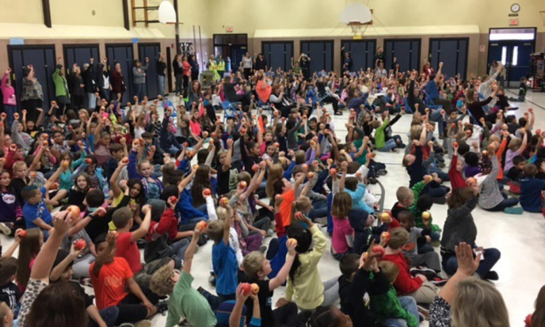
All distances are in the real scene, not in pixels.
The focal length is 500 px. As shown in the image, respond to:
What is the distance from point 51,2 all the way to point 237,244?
13.0 metres

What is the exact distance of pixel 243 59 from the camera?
2417 centimetres

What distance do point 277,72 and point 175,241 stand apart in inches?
683

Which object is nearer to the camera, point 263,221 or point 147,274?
point 147,274

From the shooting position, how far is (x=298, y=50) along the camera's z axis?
25766 mm

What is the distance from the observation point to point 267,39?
25.9 meters

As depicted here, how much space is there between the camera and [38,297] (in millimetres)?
2451

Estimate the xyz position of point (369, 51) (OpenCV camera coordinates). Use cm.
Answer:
(485, -562, 2492)

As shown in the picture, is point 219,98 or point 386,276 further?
point 219,98

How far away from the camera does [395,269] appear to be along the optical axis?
3.82 meters

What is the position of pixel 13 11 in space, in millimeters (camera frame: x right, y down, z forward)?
(-7054, -4142, 13531)

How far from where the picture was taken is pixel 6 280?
147 inches

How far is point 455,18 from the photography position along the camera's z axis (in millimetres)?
23594

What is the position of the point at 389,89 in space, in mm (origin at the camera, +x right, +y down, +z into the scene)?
(3825, -2410, 16219)

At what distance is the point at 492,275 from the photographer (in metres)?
5.14

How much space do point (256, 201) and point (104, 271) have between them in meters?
2.62

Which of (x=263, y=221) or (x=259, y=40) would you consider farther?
(x=259, y=40)

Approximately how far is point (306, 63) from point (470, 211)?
2060cm

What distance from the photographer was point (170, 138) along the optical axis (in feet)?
34.0

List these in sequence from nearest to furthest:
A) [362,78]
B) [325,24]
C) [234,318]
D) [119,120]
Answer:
[234,318], [119,120], [362,78], [325,24]

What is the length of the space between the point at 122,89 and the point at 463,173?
1312 centimetres

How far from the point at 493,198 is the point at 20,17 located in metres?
13.0

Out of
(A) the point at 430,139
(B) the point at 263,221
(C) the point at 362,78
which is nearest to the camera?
(B) the point at 263,221
